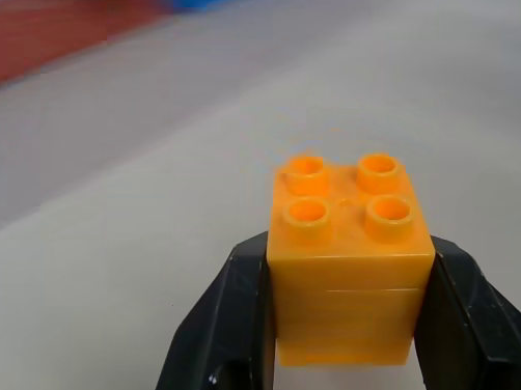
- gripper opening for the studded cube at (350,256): 3 centimeters
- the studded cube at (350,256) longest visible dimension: 5 centimeters
